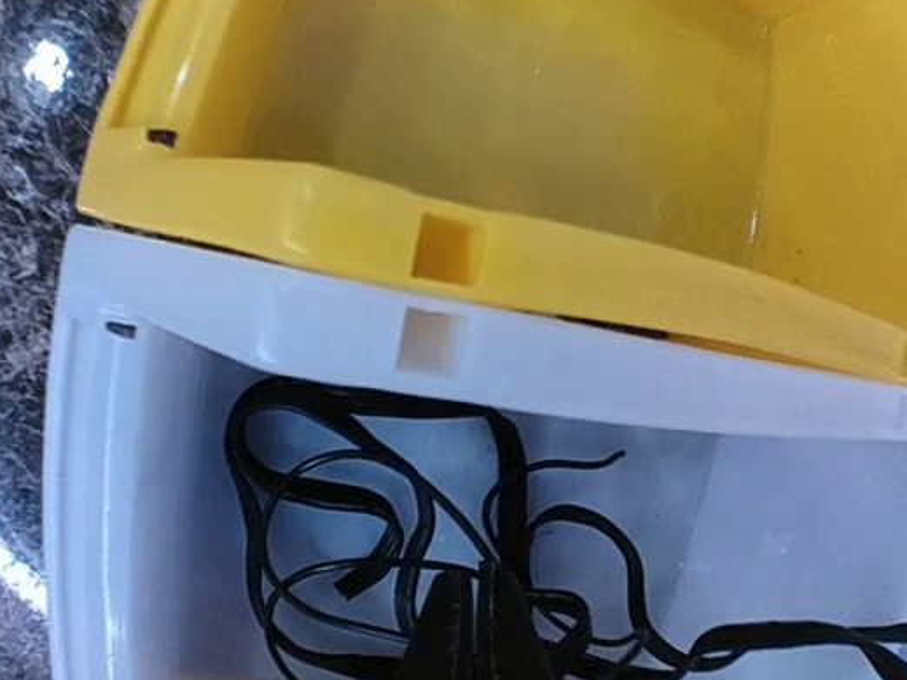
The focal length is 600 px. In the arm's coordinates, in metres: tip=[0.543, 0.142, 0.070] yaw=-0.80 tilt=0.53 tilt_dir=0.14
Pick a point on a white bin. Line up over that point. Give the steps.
White bin: at (780, 492)
Spot straight below the gripper: (412, 506)
Offset right in the image ≈ 0.093 m
Offset up in the image ≈ -0.004 m
Image right, in the arm's axes = (cos(yaw), sin(yaw)) = (cos(-0.80), sin(-0.80)) = (0.697, -0.717)
Image up, in the arm's axes = (-sin(yaw), cos(yaw)) = (0.717, 0.697)
Move = offset right · image right + offset up · image up = 0.093 · (0.697, -0.717) + (-0.004) · (0.717, 0.697) = (0.062, -0.069) m
Goal = tip + move = (0.543, 0.142) + (0.062, -0.069) = (0.605, 0.073) m
Length of the move = √(0.062² + (-0.069)²) = 0.093 m
Lined up before moving (within 0.02 m)? 0.093 ≥ 0.02, so no
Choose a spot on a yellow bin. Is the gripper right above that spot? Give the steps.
Yellow bin: at (680, 105)
Spot straight below the gripper: (412, 506)
Offset right in the image ≈ 0.079 m
Offset up in the image ≈ 0.103 m
Image right, in the arm's axes = (cos(yaw), sin(yaw)) = (cos(-0.80), sin(-0.80)) = (0.697, -0.717)
Image up, in the arm's axes = (-sin(yaw), cos(yaw)) = (0.717, 0.697)
Move = offset right · image right + offset up · image up = 0.079 · (0.697, -0.717) + 0.103 · (0.717, 0.697) = (0.129, 0.015) m
Goal = tip + move = (0.543, 0.142) + (0.129, 0.015) = (0.672, 0.157) m
Length of the move = √(0.129² + 0.015²) = 0.130 m
Lined up (within 0.02 m)? 0.130 ≥ 0.02, so no
